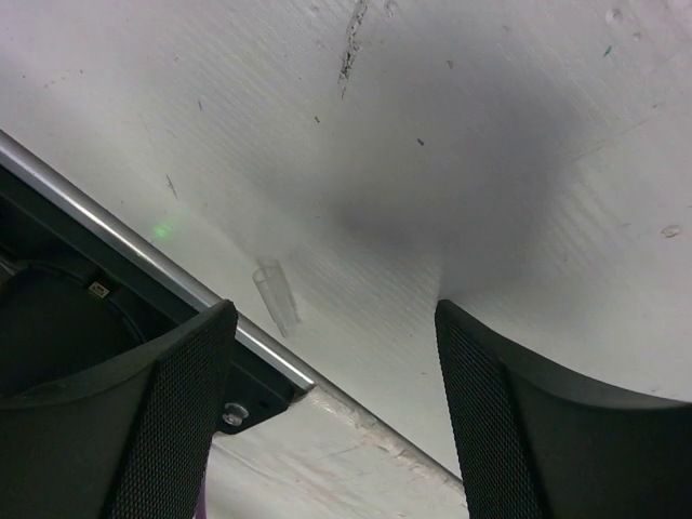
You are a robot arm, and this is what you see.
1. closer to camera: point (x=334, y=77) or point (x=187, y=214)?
Point (x=334, y=77).
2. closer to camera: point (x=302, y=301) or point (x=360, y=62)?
Point (x=360, y=62).
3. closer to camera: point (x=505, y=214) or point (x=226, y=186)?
Point (x=505, y=214).
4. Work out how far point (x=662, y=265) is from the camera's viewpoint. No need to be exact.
5 inches.
